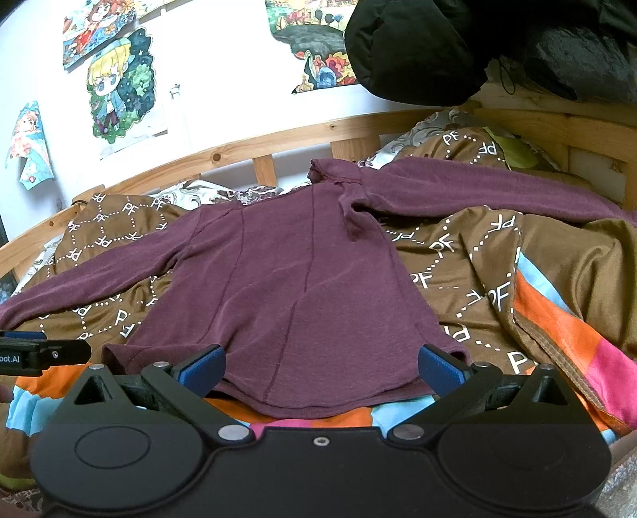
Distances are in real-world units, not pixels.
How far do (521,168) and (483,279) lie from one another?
0.27 metres

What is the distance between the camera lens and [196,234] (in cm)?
53.5

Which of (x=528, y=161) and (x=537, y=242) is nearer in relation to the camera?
(x=537, y=242)

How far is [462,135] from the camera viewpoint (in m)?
0.41

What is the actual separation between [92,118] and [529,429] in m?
1.06

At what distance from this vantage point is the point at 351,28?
1.211 ft

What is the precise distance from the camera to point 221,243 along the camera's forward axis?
504mm

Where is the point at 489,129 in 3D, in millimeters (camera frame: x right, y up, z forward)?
(306, 266, 432)

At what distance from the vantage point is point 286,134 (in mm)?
638

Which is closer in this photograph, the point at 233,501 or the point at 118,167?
the point at 233,501

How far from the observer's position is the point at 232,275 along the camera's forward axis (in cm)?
44.0

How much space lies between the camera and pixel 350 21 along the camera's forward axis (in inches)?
14.57

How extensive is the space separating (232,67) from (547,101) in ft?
2.32

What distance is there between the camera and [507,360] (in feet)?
0.62

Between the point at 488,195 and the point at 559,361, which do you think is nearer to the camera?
the point at 559,361

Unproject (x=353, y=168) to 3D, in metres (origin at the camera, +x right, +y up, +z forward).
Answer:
(0.058, 0.194, 0.516)

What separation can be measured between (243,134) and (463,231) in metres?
0.61

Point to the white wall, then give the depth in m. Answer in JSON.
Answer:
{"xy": [225, 73], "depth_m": 0.605}
